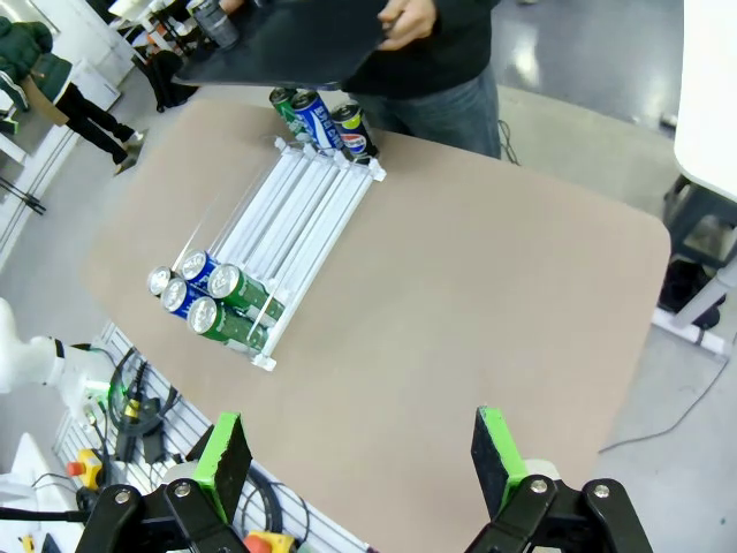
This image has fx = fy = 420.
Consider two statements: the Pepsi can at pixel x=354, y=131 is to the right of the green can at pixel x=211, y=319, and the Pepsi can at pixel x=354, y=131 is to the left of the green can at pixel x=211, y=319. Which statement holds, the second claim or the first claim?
the first claim
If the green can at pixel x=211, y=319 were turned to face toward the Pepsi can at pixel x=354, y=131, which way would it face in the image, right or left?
right
